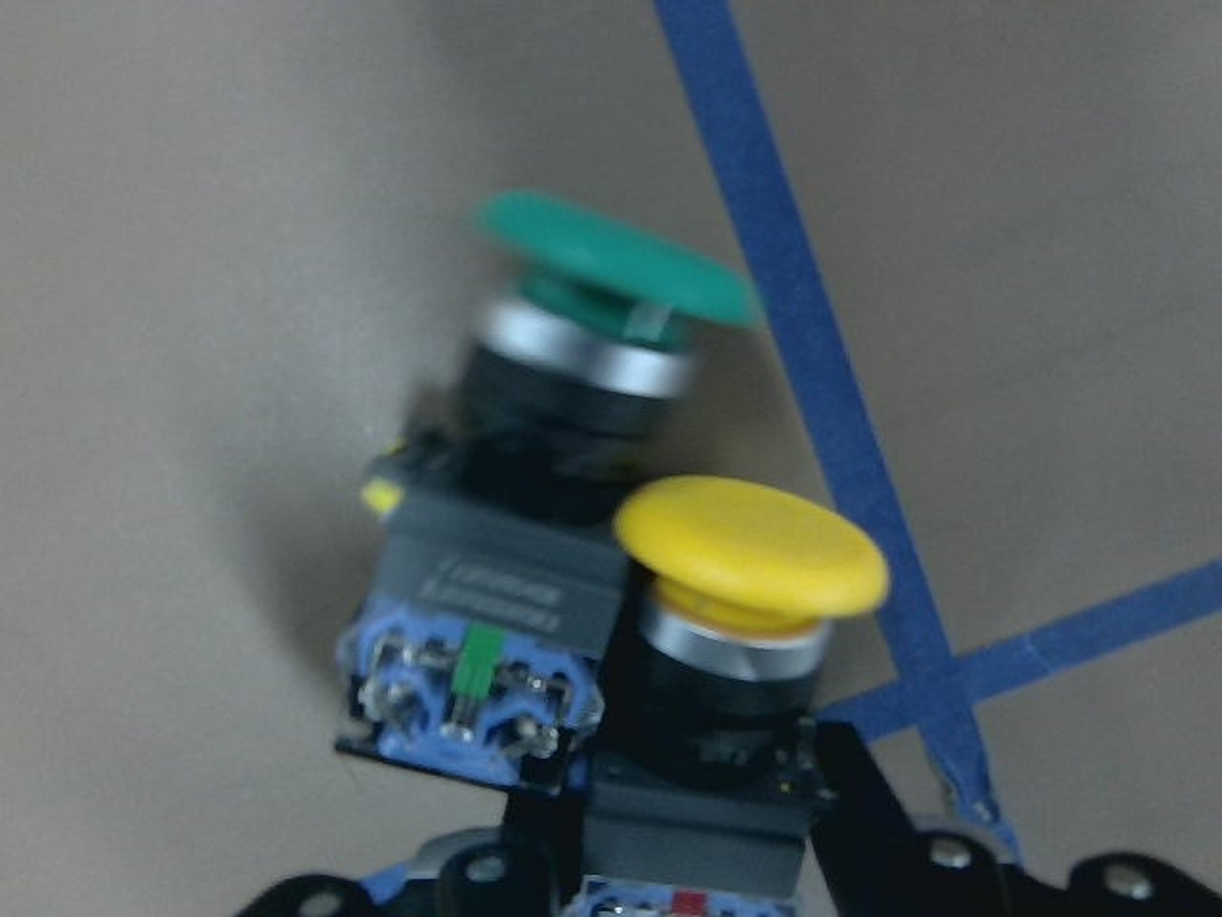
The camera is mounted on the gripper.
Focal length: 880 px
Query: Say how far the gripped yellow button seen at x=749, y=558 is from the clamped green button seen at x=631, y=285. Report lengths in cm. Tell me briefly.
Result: Somewhere around 4.3 centimeters.
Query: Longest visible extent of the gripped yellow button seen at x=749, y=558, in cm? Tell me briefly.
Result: Looks like 4.2 centimeters.
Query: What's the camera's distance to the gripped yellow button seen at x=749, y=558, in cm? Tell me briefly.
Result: The camera is 12.8 centimeters from the gripped yellow button seen at x=749, y=558.
